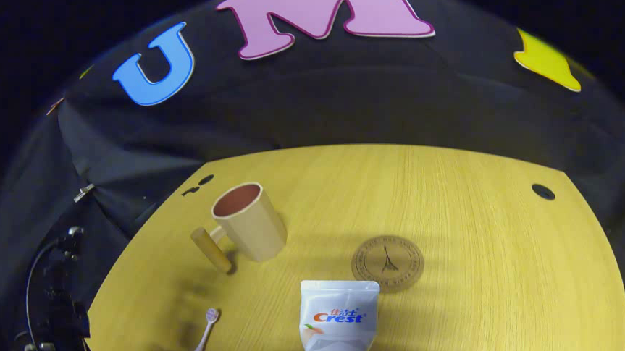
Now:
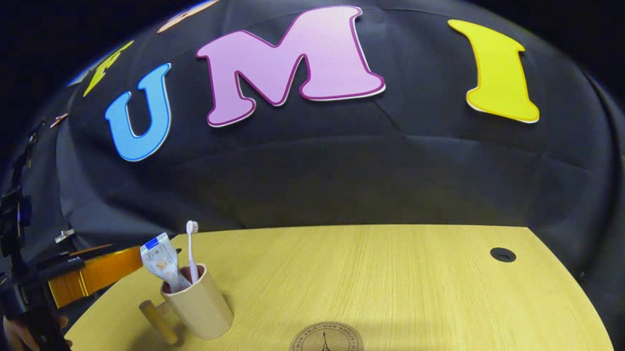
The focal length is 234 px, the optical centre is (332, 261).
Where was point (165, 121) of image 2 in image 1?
[187, 64]
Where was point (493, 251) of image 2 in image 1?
[534, 186]
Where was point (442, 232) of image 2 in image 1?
[486, 162]
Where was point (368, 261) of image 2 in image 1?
[419, 182]
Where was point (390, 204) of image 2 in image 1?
[436, 129]
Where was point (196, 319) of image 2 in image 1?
[253, 241]
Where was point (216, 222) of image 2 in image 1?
[250, 146]
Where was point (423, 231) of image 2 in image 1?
[467, 158]
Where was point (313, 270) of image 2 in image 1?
[365, 188]
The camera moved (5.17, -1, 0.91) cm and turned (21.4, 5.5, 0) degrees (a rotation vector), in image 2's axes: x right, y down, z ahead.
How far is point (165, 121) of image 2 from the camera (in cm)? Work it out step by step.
In image 1: (187, 64)
Lens distortion: too large to triangulate
Depth by eye ~ 36.0 cm
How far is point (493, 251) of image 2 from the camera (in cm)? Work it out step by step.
In image 1: (534, 186)
Lens distortion: too large to triangulate
Depth by eye ~ 37.0 cm
